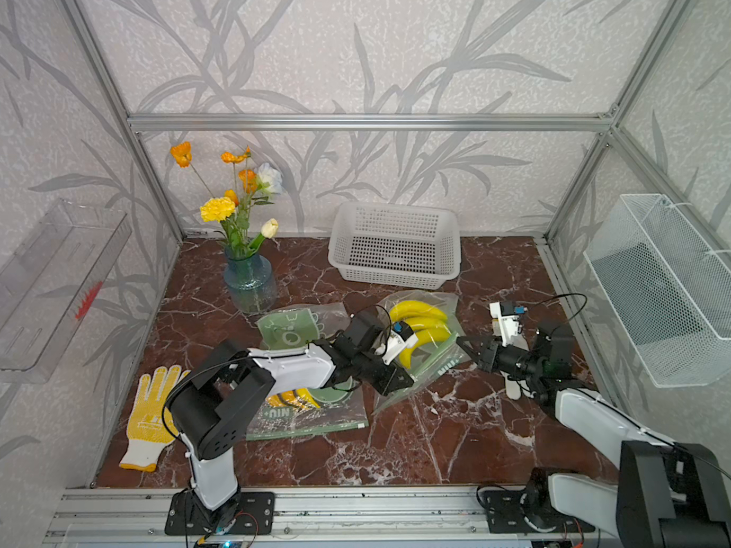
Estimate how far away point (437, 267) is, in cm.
114.4
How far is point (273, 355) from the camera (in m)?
0.568
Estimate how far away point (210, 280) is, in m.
1.128
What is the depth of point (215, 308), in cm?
106.4
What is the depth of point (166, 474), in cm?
80.0
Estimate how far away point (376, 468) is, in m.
0.808
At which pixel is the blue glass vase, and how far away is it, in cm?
(249, 281), 96.6 cm
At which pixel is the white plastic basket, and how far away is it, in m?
(397, 249), 1.192 m
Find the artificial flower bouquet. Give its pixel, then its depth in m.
(238, 242), 0.948 m
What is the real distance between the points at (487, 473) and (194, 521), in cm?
58.4
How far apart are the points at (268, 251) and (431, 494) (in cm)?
77.8
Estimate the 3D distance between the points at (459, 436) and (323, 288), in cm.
51.0
